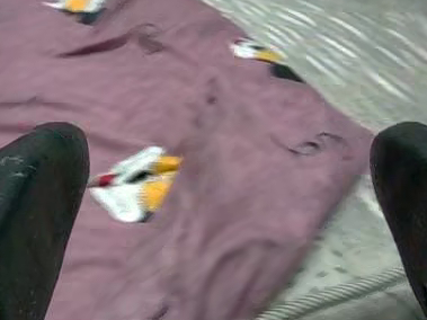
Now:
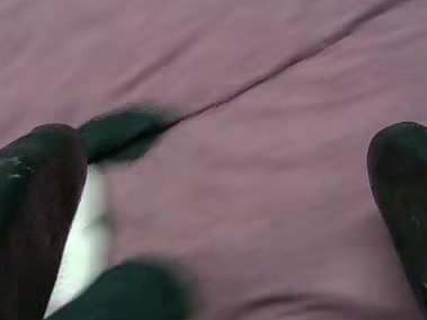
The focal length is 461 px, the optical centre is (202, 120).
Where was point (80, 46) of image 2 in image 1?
[189, 116]
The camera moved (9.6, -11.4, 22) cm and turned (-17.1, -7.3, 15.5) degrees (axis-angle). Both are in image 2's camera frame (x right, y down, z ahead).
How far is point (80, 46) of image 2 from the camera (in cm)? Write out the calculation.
In image 1: (189, 116)
Lens distortion: small
Without the rotation = (189, 116) rotated by (17.1, 7.3, -15.5) degrees = (228, -29)
Shift in x = 228 - 80 = 148 px
Pixels from centre = 228 - 202 = 26 px
Depth = (focal length * move right - pixels from centre * move ahead) / shift = (461 * 9.6 - 26 * 22) / 148 = (4425.6 - 572) / 148 = 3853.6 / 148 = 26.0 cm
